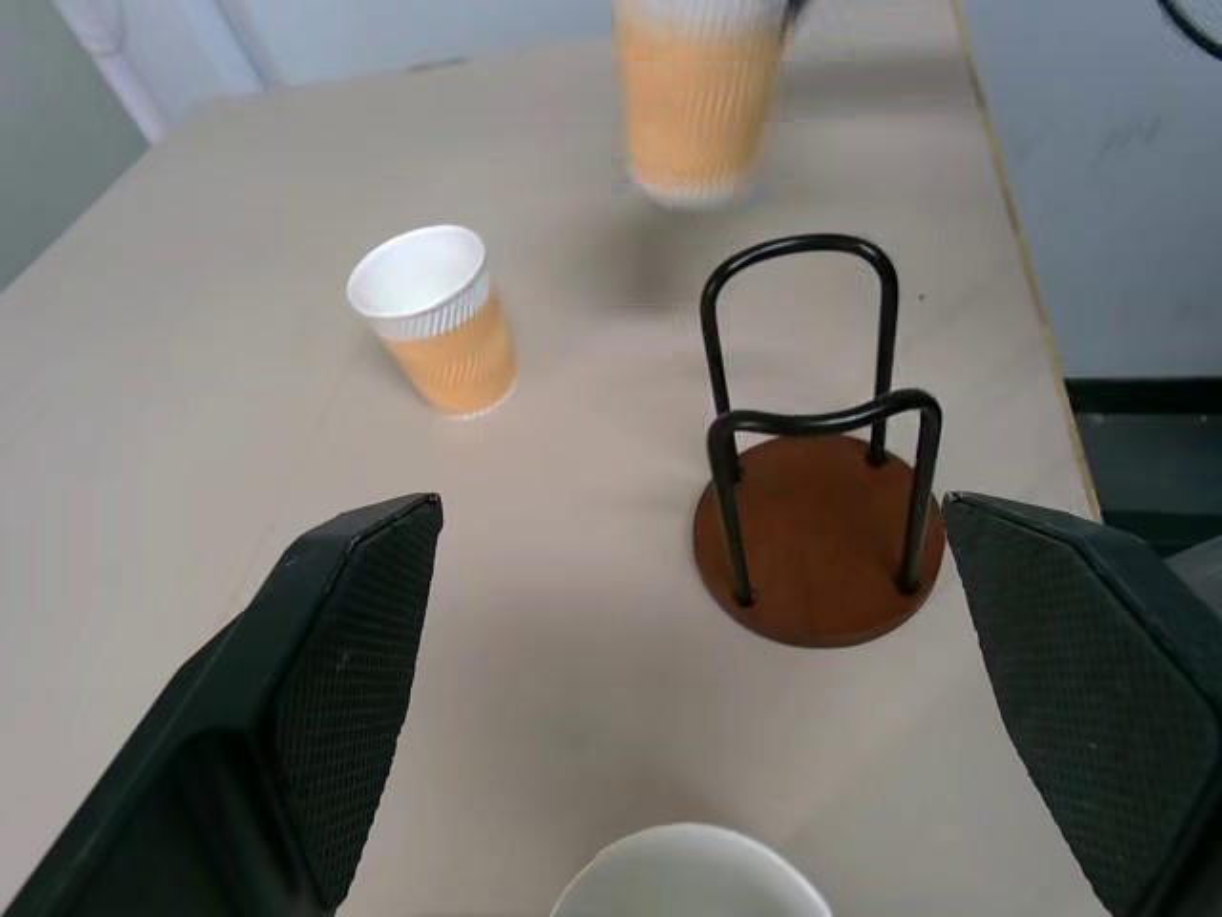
Would the cup at (422, 291) go between two walls 0.02 m apart? (Y/N) -> N.
What is the real-world size of the cup at (422, 291) at its longest in m? Leave out the unit. -> 0.100
Which is at less depth: the cup at (422, 291) or the holder at (837, 581)? -> holder
